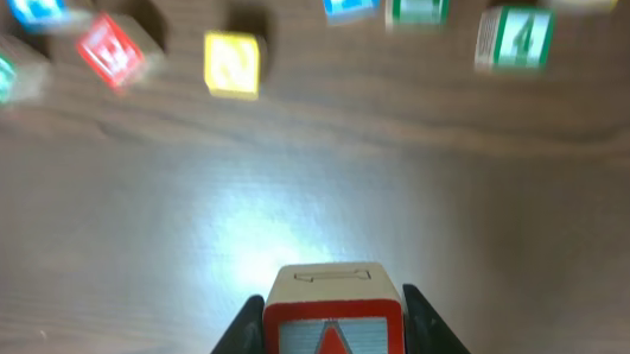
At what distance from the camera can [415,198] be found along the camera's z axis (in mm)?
277

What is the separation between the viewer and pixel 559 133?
0.26m

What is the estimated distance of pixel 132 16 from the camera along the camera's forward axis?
0.24 metres

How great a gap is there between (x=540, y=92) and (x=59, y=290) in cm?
39.4

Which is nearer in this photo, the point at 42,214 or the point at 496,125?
the point at 496,125

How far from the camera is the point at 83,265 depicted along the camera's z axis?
0.31 metres

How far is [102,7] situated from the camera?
24.4 centimetres

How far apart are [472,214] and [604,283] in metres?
0.12

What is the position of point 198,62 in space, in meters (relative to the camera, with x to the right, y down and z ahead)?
(-0.076, -0.075, 0.252)

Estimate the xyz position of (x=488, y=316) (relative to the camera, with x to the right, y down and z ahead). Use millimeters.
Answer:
(141, 113, 308)

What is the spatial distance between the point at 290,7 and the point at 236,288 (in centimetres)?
21.1

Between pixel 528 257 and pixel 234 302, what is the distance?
23.3 centimetres

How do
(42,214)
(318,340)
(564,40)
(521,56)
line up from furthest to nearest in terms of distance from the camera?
(42,214), (564,40), (521,56), (318,340)

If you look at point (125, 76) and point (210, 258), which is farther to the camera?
point (210, 258)

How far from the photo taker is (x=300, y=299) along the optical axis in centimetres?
7.9

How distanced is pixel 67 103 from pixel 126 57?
0.08 m

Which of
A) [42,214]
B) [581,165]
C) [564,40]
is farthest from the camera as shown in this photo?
[42,214]

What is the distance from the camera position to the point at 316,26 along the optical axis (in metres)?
0.24

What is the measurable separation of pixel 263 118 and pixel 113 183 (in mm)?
124

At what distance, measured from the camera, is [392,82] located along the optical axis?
0.25 m

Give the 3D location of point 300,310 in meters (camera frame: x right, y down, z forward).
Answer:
(-0.003, 0.027, 0.078)

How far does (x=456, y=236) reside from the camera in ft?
0.94
